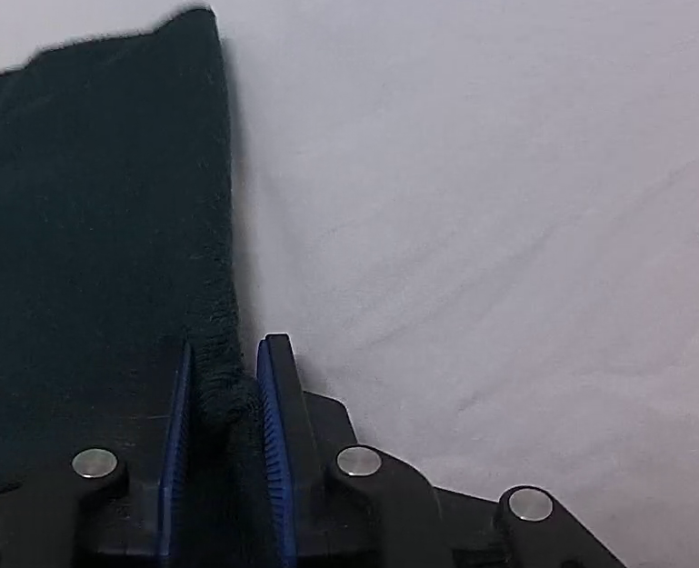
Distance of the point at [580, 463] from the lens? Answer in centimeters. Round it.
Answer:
~11 centimeters
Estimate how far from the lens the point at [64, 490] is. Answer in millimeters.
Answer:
~69 millimeters
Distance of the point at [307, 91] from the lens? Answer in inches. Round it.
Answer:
~7 inches
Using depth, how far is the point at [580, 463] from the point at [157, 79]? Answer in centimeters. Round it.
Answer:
~17 centimeters
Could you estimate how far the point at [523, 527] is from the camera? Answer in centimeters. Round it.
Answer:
~7 centimeters
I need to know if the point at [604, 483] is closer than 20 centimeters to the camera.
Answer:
yes
